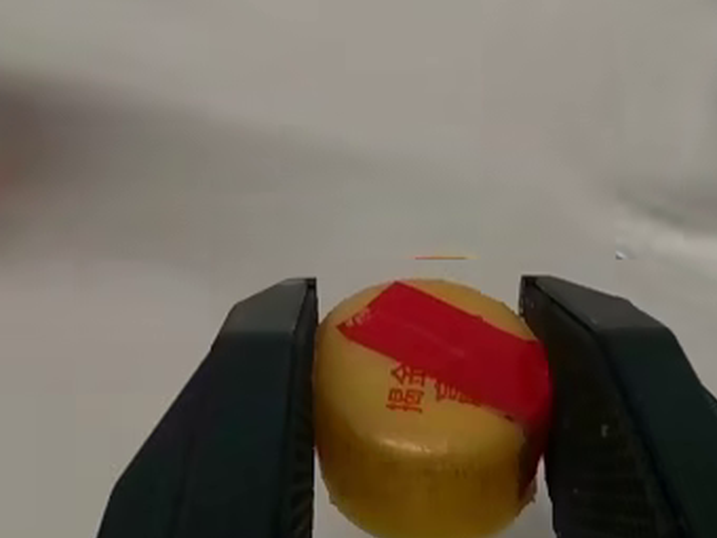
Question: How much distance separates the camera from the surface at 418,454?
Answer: 79 mm

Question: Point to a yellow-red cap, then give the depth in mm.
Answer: 433,412, 82 mm

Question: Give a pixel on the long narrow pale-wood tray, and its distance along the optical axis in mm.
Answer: no long narrow pale-wood tray in view

